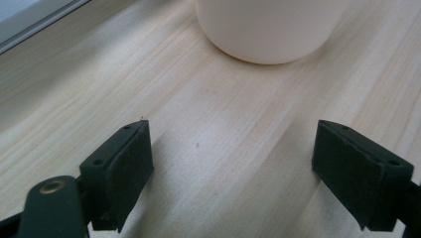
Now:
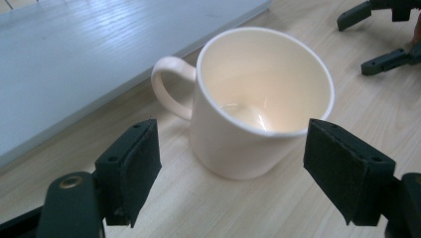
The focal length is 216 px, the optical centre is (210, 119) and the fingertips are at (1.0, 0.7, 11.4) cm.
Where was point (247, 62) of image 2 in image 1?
out of view
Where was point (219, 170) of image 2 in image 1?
[249, 56]
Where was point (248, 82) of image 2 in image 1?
out of view
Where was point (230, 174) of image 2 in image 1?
[266, 58]
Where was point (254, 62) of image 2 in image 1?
out of view
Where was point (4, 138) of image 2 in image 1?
out of view
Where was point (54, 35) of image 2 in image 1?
out of view
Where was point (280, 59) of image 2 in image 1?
out of view
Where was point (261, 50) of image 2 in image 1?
out of view
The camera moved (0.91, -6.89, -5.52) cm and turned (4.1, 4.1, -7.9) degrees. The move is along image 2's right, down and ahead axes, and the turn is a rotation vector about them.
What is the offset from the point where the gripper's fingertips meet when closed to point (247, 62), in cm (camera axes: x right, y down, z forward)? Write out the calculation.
Same point in image 1: out of view, so can't triangulate
Estimated depth ≈ 17.8 cm
Right of the camera = (x - centre x) × depth / focal length = (247 - 210) × 17.8 / 216 = 3.0 cm
Down from the camera = (y - centre y) × depth / focal length = (62 - 119) × 17.8 / 216 = -4.7 cm
Offset = (right, down, depth) - fingertips = (3.0, -4.7, 17.8) - (1.0, 0.7, 11.4) = (2.0, -5.4, 6.4) cm
Would the fingertips close on that exact spot? no
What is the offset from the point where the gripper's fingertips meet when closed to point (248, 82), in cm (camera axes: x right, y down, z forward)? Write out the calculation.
Same point in image 1: out of view, so can't triangulate
Estimated depth ≈ 19.4 cm
Right of the camera = (x - centre x) × depth / focal length = (248 - 210) × 19.4 / 216 = 3.4 cm
Down from the camera = (y - centre y) × depth / focal length = (82 - 119) × 19.4 / 216 = -3.3 cm
Offset = (right, down, depth) - fingertips = (3.4, -3.3, 19.4) - (1.0, 0.7, 11.4) = (2.4, -4.0, 8.0) cm
Would the fingertips close on that exact spot? no
